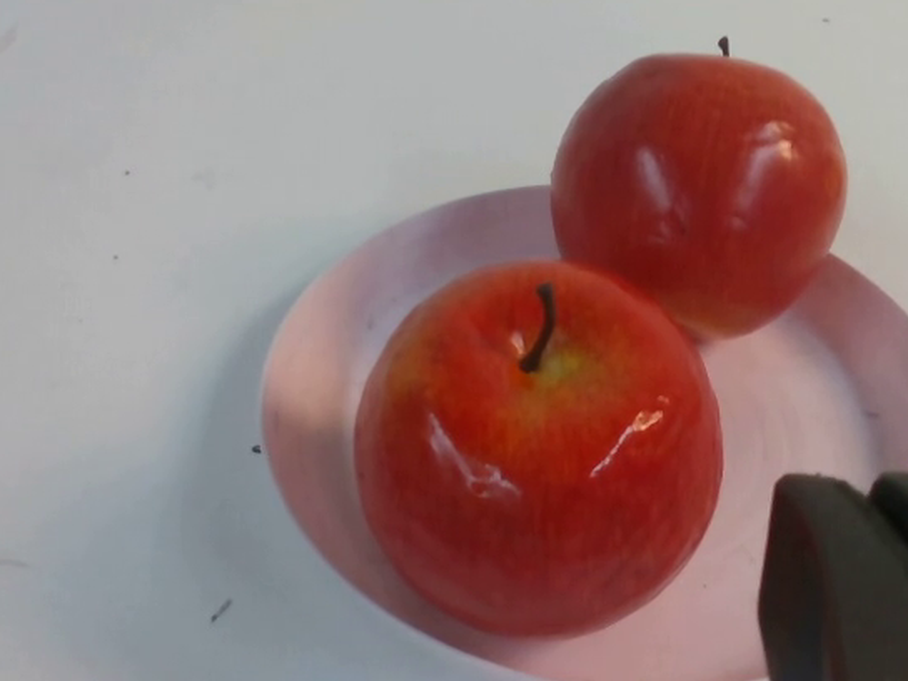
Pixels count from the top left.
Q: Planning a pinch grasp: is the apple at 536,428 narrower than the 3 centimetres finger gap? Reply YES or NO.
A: NO
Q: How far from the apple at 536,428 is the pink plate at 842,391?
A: Close to 5.4 inches.
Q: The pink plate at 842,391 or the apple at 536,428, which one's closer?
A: It's the apple.
